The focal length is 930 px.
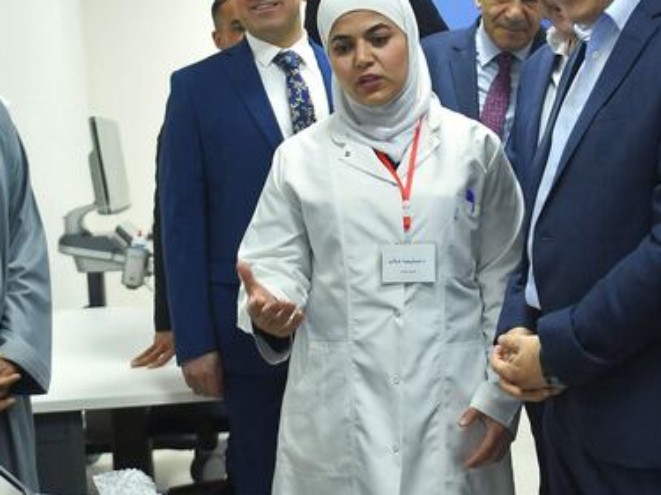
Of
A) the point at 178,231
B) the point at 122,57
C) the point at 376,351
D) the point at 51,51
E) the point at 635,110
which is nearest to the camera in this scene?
the point at 635,110

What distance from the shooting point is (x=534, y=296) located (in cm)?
152

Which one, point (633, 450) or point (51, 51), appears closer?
point (633, 450)

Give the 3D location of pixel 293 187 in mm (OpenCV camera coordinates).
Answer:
(-68, -113, 1756)

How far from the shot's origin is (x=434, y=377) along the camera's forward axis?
65.5 inches

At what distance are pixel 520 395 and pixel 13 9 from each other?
3.19 m

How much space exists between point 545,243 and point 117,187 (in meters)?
2.00

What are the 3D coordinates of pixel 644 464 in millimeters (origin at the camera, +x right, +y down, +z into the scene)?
(454, 313, 1328)

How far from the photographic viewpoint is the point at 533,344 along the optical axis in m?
1.43

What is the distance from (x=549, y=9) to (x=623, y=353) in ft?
2.88

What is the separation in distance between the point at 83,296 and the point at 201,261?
3391mm

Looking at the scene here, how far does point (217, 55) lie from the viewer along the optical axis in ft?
7.30

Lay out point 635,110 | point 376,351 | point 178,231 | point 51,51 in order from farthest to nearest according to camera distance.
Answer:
point 51,51
point 178,231
point 376,351
point 635,110

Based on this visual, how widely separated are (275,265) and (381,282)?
0.20 m

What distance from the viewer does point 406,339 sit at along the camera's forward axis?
5.47ft

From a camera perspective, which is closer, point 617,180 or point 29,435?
point 617,180

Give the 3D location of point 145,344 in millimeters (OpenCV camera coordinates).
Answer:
(-524, 275, 2722)

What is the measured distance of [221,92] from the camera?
2.14m

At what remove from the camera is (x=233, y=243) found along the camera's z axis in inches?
84.5

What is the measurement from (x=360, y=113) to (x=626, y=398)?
76 cm

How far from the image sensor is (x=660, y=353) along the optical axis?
1.34 metres

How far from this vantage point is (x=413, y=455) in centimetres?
166

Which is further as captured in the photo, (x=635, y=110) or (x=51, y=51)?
(x=51, y=51)
